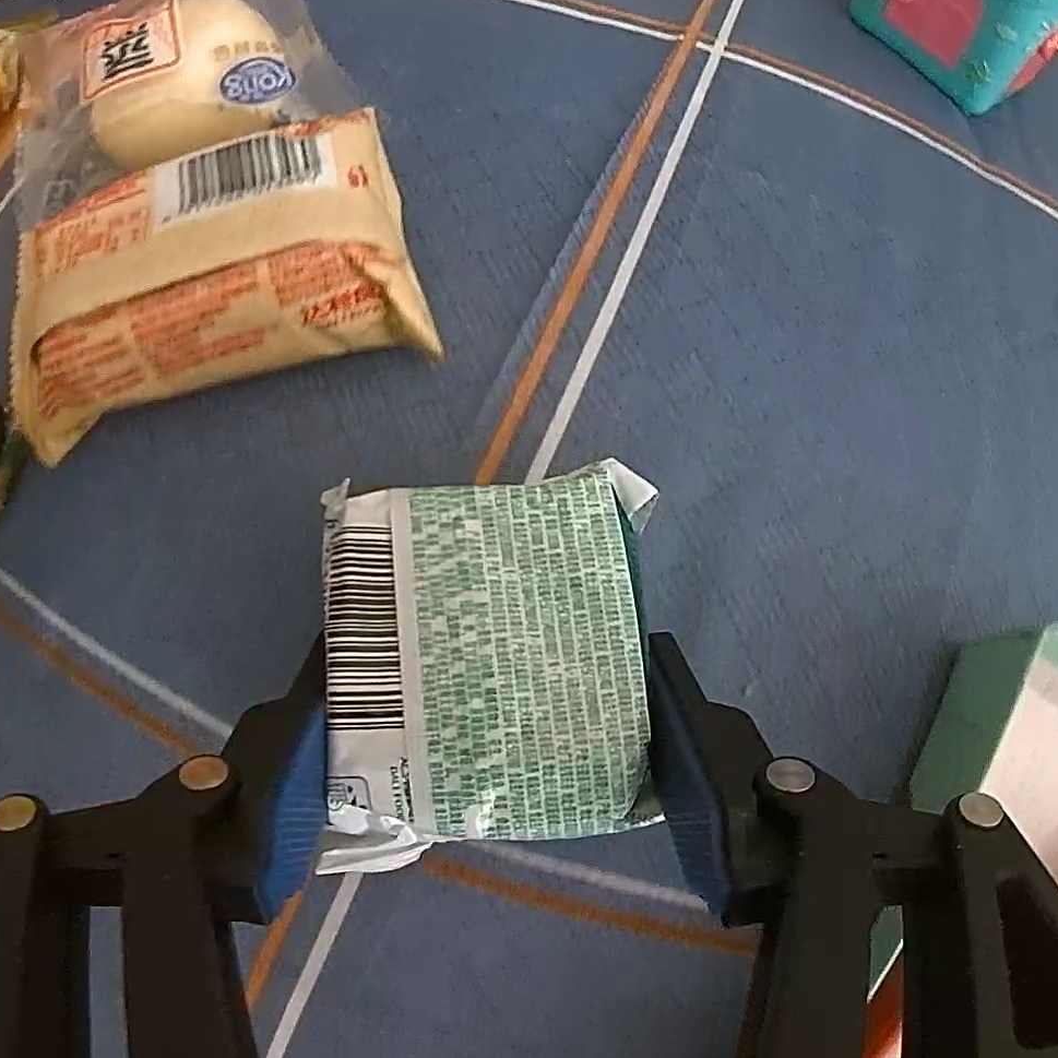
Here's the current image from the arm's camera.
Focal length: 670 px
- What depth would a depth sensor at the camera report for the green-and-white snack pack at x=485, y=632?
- 10.1 centimeters
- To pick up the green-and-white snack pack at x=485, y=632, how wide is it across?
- 4.9 centimeters
